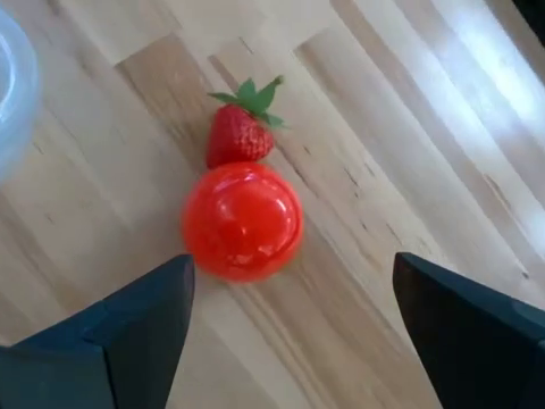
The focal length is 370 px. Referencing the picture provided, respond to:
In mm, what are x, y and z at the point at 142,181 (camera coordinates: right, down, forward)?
(-64, -11, 180)

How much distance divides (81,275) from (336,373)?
13.9 centimetres

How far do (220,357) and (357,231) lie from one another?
101 mm

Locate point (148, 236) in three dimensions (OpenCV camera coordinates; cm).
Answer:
(-6.0, 1.6, 17.7)

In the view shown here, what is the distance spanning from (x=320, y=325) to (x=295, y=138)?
104 mm

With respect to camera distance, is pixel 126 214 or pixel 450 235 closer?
pixel 126 214

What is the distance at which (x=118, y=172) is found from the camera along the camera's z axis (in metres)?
0.18

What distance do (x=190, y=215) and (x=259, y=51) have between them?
0.366 feet

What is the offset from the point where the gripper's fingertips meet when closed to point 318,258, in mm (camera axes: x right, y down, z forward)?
(17, 11, 95)

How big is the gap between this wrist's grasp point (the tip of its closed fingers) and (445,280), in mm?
40

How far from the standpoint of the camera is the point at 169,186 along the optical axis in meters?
0.18

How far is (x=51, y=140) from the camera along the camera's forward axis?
16.9 centimetres

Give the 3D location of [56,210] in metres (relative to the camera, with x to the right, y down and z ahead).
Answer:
(-0.099, 0.003, 0.166)

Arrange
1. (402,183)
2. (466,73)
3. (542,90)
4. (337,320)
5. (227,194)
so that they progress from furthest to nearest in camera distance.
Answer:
(542,90) → (466,73) → (402,183) → (337,320) → (227,194)

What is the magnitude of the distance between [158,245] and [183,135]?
58mm

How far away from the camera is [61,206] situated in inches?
6.56

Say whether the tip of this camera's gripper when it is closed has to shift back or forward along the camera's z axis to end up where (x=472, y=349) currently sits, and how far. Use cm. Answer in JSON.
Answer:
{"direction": "back", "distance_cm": 3.6}

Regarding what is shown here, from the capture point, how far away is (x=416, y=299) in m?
0.09

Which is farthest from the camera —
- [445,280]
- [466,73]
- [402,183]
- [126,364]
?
[466,73]

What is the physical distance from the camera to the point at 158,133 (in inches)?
7.31

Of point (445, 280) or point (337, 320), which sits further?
point (337, 320)

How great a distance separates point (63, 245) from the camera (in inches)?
6.47

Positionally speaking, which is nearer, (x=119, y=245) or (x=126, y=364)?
(x=126, y=364)

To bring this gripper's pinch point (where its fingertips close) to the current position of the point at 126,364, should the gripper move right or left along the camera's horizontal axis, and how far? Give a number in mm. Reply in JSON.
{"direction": "left", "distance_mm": 34}

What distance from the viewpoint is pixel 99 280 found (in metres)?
0.17

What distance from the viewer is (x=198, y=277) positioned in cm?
18.2

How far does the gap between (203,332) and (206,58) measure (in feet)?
0.47
